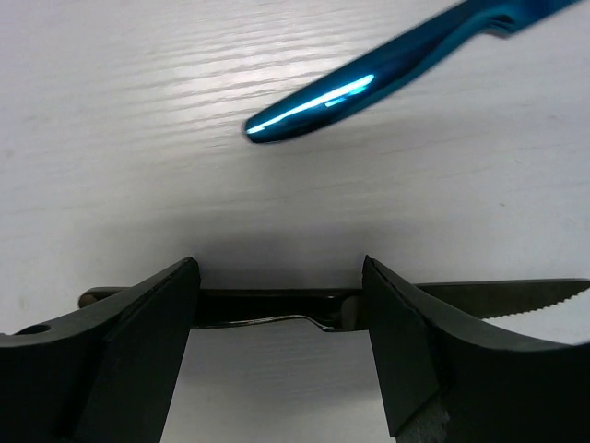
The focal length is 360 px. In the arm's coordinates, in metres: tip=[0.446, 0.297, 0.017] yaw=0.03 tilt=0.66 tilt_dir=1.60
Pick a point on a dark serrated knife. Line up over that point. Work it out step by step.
Dark serrated knife: at (277, 310)
Going straight down, the gripper lands at: (280, 266)
Offset right in the image ≈ -0.002 m
Offset up in the image ≈ -0.019 m
Image right, in the arm's axes = (cos(yaw), sin(yaw)) = (cos(0.03), sin(0.03)) = (1.000, 0.030)
Image up, in the arm's axes = (-sin(yaw), cos(yaw)) = (-0.030, 1.000)
Move = offset right × image right + offset up × image up = -0.002 × (1.000, 0.030) + (-0.019) × (-0.030, 1.000) = (-0.001, -0.019) m
Target = tip + move = (0.446, 0.297) + (-0.001, -0.019) = (0.445, 0.278) m
Length of the move = √((-0.001)² + (-0.019)²) = 0.019 m
Lined up before moving (within 0.02 m)? 0.019 < 0.02, so yes
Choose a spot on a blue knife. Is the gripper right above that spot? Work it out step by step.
Blue knife: at (369, 88)
Going straight down, the gripper lands at: (280, 266)
Offset right in the image ≈ 0.032 m
Offset up in the image ≈ 0.069 m
Image right, in the arm's axes = (cos(yaw), sin(yaw)) = (cos(0.03), sin(0.03)) = (1.000, 0.030)
Image up, in the arm's axes = (-sin(yaw), cos(yaw)) = (-0.030, 1.000)
Move = offset right × image right + offset up × image up = 0.032 × (1.000, 0.030) + 0.069 × (-0.030, 1.000) = (0.030, 0.070) m
Target = tip + move = (0.446, 0.297) + (0.030, 0.070) = (0.476, 0.367) m
Length of the move = √(0.030² + 0.070²) = 0.076 m
Lined up (within 0.02 m)? 0.076 ≥ 0.02, so no
